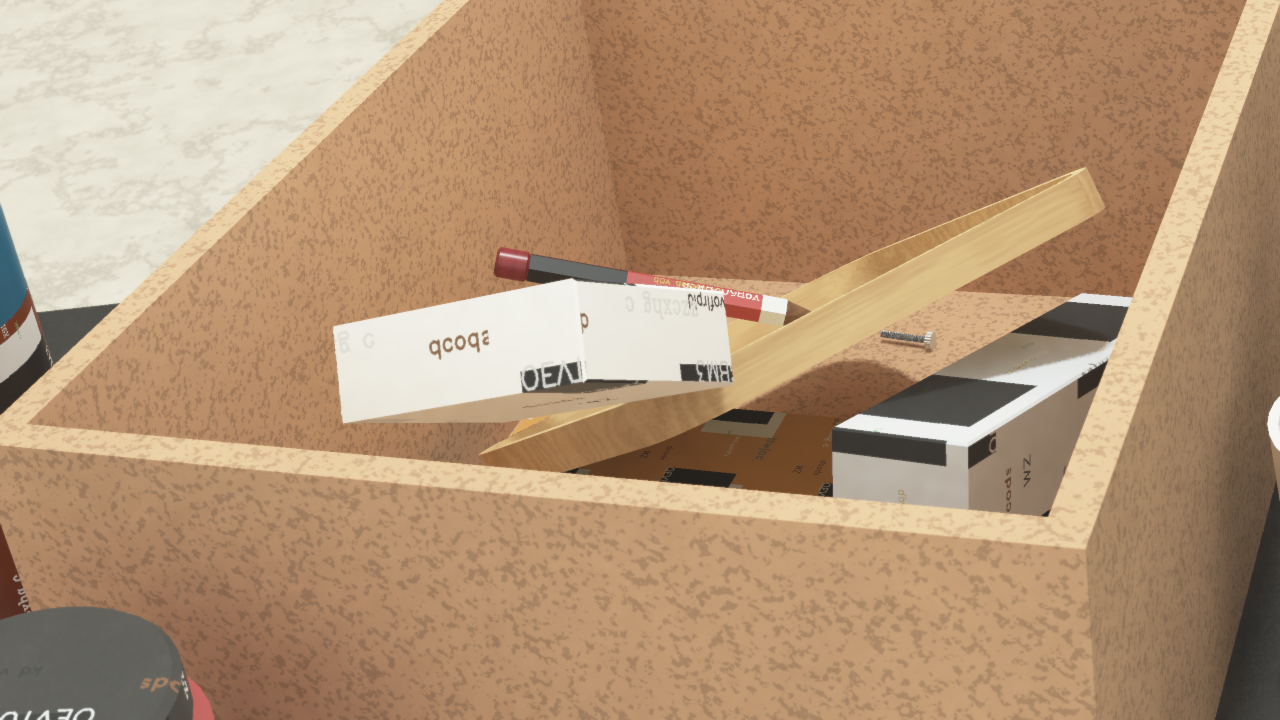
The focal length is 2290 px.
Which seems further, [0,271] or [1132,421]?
[0,271]

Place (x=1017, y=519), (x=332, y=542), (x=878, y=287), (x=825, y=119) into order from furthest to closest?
(x=825, y=119), (x=878, y=287), (x=332, y=542), (x=1017, y=519)

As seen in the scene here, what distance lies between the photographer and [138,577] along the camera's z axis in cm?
62.0

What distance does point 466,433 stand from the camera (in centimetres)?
86.3

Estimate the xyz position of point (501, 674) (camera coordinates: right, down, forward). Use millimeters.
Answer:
(-36, 81, 588)

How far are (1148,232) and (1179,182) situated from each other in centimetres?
26.1

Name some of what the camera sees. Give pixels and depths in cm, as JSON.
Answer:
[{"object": "box", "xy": [532, 353], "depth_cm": 60.1}]

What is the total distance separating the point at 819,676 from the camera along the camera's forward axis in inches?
21.59

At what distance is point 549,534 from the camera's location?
55.6cm

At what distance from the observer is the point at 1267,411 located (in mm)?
767

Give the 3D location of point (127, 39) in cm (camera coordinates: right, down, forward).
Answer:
(-74.8, -46.8, 334.5)

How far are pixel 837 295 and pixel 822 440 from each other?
0.087 metres

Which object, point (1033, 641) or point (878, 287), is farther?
point (878, 287)

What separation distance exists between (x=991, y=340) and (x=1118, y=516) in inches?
14.71

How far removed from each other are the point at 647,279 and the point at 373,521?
0.773 ft

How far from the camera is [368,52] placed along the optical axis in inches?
124.39

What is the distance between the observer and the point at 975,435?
0.663 meters

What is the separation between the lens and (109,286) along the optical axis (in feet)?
8.719
